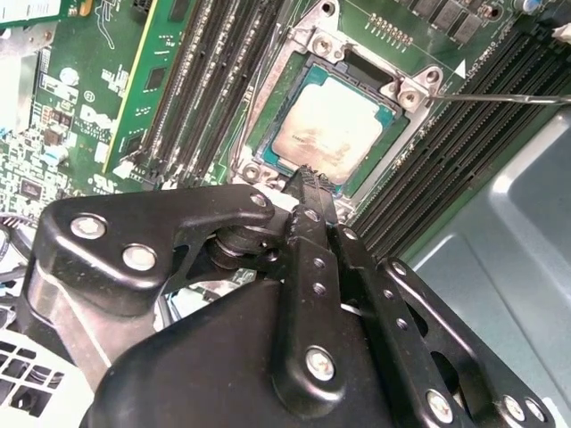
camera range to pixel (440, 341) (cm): 10
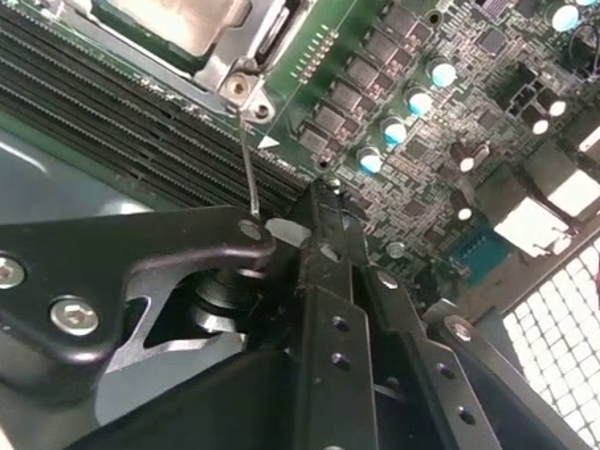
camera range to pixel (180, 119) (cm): 20
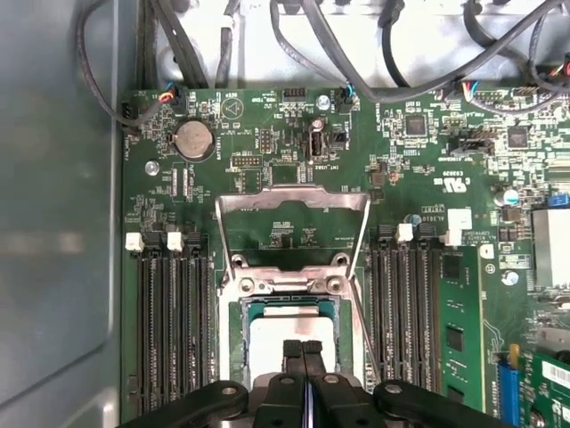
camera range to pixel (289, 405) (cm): 10
